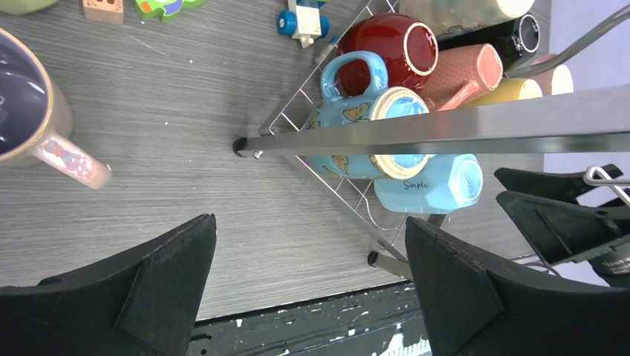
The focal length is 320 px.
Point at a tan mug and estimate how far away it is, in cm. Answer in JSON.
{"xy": [466, 74], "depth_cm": 37.2}
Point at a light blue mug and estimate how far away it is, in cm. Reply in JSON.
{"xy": [443, 190], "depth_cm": 34.3}
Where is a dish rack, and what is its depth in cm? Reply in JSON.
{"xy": [486, 129], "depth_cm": 12.1}
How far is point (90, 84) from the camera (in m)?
0.299
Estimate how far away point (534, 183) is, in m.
0.382
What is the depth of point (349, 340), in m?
0.467
